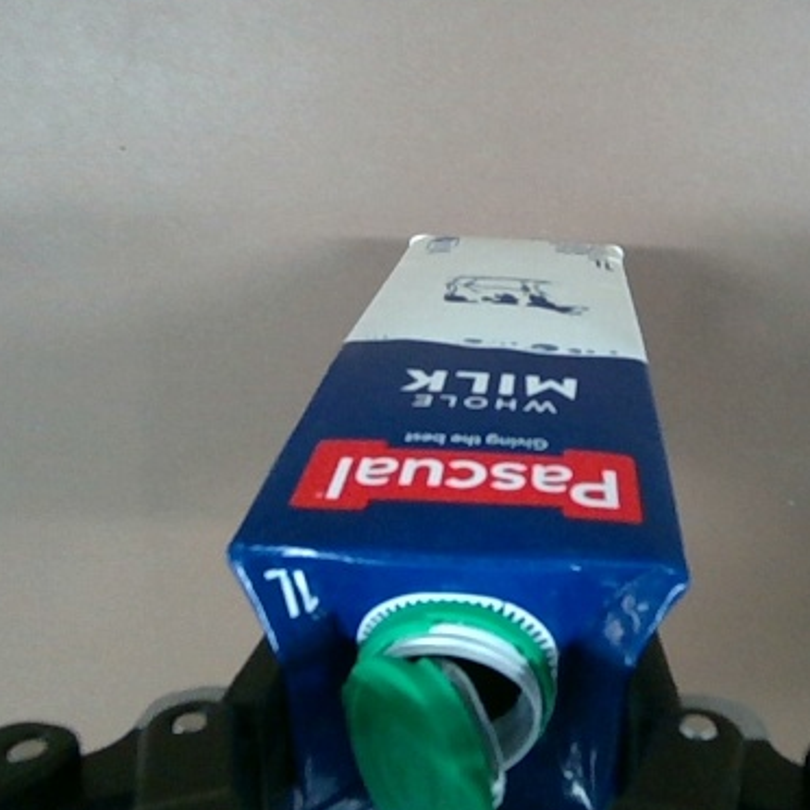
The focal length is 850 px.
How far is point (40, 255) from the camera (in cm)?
37.5
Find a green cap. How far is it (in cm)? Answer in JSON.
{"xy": [416, 737], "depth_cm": 11.8}
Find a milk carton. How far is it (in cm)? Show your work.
Position in the image: (460, 567)
Edge pixels: (231, 555), (682, 555)
Apparent size = 682 - 231 = 451 px
Actual size ≈ 6.6 cm
Distance = focal length · actual size / apparent size = 850 · 6.6 / 451 = 12.4 cm
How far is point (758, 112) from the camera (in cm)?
35.9
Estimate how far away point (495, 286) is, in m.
0.24
